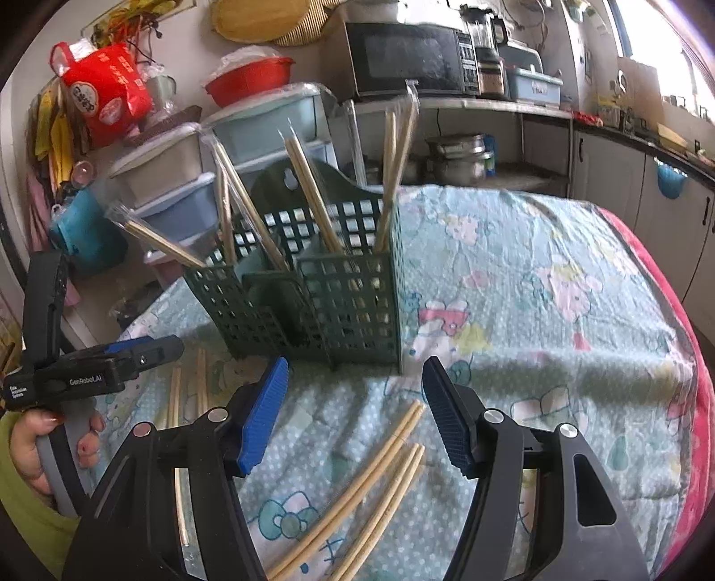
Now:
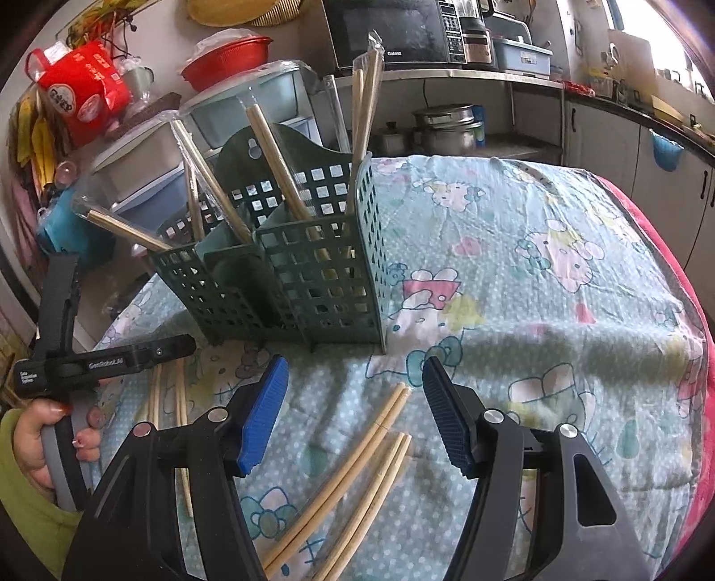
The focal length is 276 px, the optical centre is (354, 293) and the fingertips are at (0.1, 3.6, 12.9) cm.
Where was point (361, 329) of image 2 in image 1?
[381, 351]
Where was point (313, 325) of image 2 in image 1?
[337, 346]
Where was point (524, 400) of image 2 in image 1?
[524, 417]
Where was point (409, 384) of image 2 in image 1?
[424, 401]
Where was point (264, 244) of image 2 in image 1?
[303, 271]
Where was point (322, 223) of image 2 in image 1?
[358, 258]
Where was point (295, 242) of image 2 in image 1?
[332, 272]
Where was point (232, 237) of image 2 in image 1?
[266, 261]
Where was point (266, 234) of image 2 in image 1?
[305, 263]
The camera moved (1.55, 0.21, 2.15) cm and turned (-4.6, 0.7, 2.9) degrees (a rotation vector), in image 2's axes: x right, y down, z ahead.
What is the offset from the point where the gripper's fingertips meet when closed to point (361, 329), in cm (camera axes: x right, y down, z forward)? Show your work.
In image 1: (381, 351)
Lens distortion: small
Without the rotation = (381, 351) rotated by (4.6, -0.7, -2.9) degrees = (380, 327)
Parallax in x = 380 - 361 = 19 px
Pixels from centre = 380 - 354 = 26 px
Depth = (focal length * move right - pixels from centre * move ahead) / parallax = (276 * 1.55 - 26 * 2.15) / 19 = (427.8 - 55.9) / 19 = 371.9 / 19 = 19.6 cm
Right of the camera = (x - centre x) * depth / focal length = (361 - 354) * 19.6 / 276 = 0.5 cm
Down from the camera = (y - centre y) * depth / focal length = (329 - 293) * 19.6 / 276 = 2.6 cm
Offset = (right, down, depth) - fingertips = (0.5, 2.6, 19.6) - (0.1, 3.6, 12.9) = (0.4, -1.0, 6.7) cm
Would the fingertips close on that exact spot? no
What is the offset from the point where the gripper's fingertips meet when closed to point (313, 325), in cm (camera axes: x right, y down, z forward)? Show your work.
In image 1: (337, 346)
Lens distortion: small
Without the rotation = (337, 346) rotated by (4.6, -0.7, -2.9) degrees = (336, 324)
Parallax in x = 336 - 313 = 23 px
Pixels from centre = 336 - 354 = -18 px
Depth = (focal length * move right - pixels from centre * move ahead) / parallax = (276 * 1.55 - (-18) * 2.15) / 23 = (427.8 - (-38.7)) / 23 = 466.5 / 23 = 20.3 cm
Right of the camera = (x - centre x) * depth / focal length = (313 - 354) * 20.3 / 276 = -3.0 cm
Down from the camera = (y - centre y) * depth / focal length = (325 - 293) * 20.3 / 276 = 2.4 cm
Offset = (right, down, depth) - fingertips = (-3.0, 2.4, 20.3) - (0.1, 3.6, 12.9) = (-3.1, -1.2, 7.4) cm
Would the fingertips close on that exact spot? no
